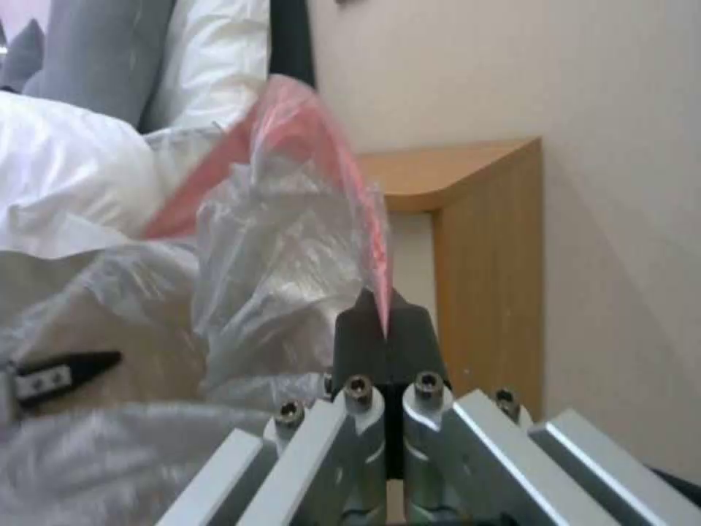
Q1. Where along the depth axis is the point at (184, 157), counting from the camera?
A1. The camera is 603 mm from the point at (184, 157).

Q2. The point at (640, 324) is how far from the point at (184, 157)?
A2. My estimate is 740 mm.

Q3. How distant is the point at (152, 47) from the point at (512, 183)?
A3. It's about 679 mm.

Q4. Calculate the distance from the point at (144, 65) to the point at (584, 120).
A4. 751 mm

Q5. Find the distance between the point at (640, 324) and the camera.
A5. The point at (640, 324) sits about 508 mm away.

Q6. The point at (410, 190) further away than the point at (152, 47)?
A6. no

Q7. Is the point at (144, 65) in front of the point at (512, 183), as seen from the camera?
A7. no

